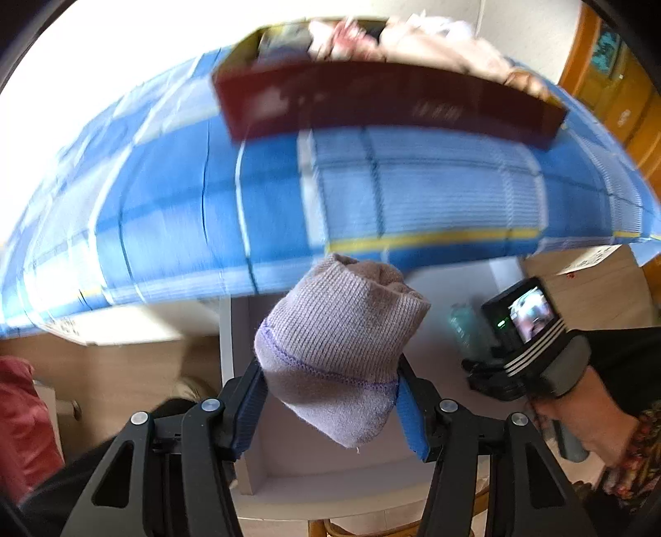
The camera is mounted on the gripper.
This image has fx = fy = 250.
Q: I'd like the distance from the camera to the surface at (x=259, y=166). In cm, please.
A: 14.7 centimeters
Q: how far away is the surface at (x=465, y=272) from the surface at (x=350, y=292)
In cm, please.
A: 38.9 centimeters
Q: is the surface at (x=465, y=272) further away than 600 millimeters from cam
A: no
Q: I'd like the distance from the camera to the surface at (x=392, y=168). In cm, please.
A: 14.7 centimeters
